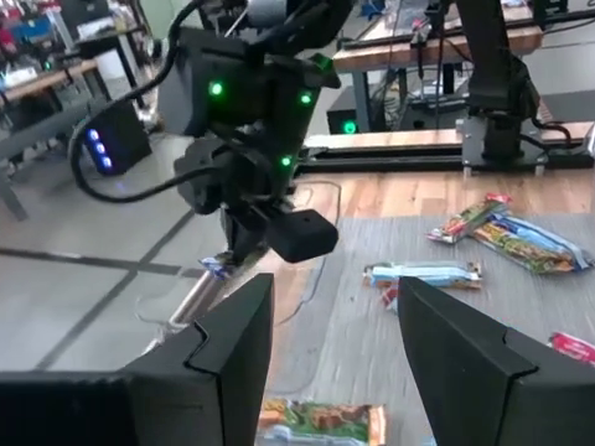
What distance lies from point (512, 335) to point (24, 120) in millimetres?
4114

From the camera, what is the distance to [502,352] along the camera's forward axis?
6.5cm

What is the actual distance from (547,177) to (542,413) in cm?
70.5

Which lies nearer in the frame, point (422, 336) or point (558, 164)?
point (422, 336)

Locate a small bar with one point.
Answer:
(216, 263)

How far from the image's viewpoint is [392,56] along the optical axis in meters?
1.79

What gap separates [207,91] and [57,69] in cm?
373.7

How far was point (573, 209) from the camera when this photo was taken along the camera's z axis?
55.6 centimetres

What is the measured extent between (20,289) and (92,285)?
1.573 ft

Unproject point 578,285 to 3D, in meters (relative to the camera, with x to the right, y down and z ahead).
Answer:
(0.316, 0.070, 0.440)

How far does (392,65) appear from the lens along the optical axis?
1.83 meters

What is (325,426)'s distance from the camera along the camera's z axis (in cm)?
34.8

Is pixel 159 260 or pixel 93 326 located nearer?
pixel 93 326

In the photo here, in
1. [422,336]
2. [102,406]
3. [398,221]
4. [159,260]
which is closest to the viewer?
[102,406]

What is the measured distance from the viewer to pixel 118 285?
2179 millimetres

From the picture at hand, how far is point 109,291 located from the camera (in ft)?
7.02

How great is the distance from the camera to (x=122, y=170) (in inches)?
141.97

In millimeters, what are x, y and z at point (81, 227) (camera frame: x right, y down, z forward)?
(-1534, 31, 2869)
